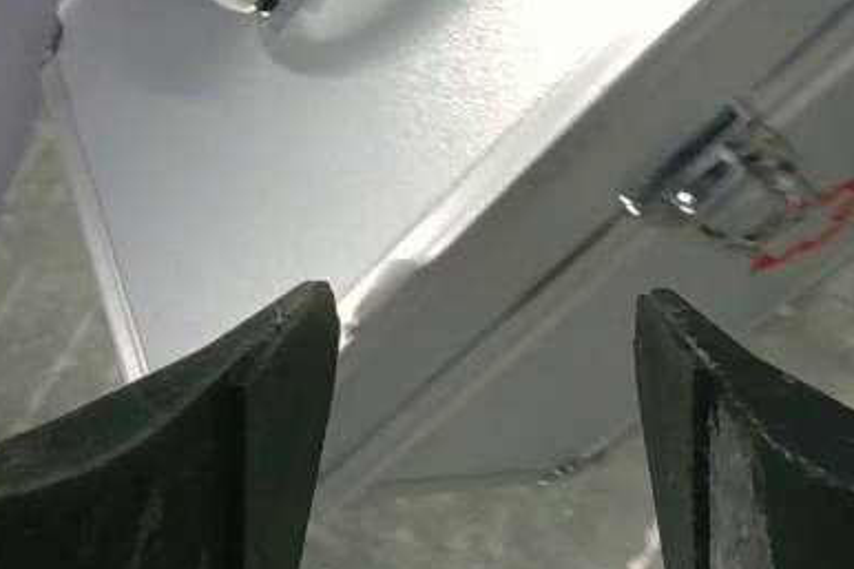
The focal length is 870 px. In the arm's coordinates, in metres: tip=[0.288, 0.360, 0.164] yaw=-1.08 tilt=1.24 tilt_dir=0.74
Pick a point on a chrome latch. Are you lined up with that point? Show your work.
Chrome latch: pixel (731, 189)
Spot straight below the gripper: (500, 298)
Error right in the picture: about 0.029 m
Error up in the picture: about 0.023 m
Picture right, in the arm's axes = (cos(yaw), sin(yaw)) = (cos(-1.08), sin(-1.08)) = (0.471, -0.882)
Picture up, in the arm's axes = (-sin(yaw), cos(yaw)) = (0.882, 0.471)
Move = error right * picture right + error up * picture up = 0.029 * (0.471, -0.882) + 0.023 * (0.882, 0.471) = (0.034, -0.015) m
New position = tip + move = (0.288, 0.360) + (0.034, -0.015) = (0.322, 0.345) m
Distance to move = sqrt(0.034^2 + (-0.015)^2) = 0.037 m
Lined up (within 0.02 m)? 0.037 >= 0.02, so no
